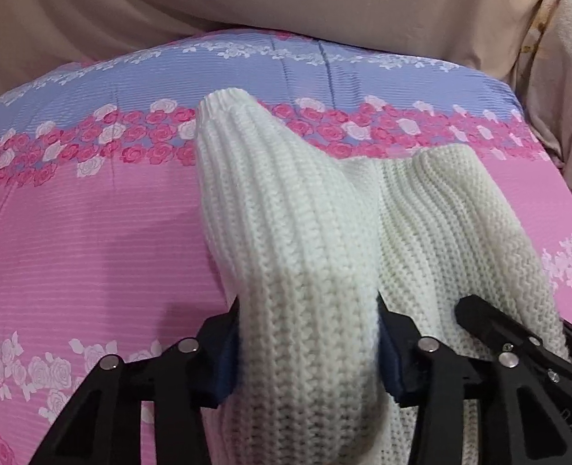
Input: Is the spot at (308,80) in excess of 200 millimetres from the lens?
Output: Yes
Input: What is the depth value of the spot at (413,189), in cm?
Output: 17.2 centimetres from the camera.
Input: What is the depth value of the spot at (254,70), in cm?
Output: Close to 36.9 centimetres.
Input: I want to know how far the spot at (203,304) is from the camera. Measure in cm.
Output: 19.3 centimetres or so.
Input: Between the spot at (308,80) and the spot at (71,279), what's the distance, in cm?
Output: It comes to 39.1 centimetres.
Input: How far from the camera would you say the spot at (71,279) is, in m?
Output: Its depth is about 0.183 metres.
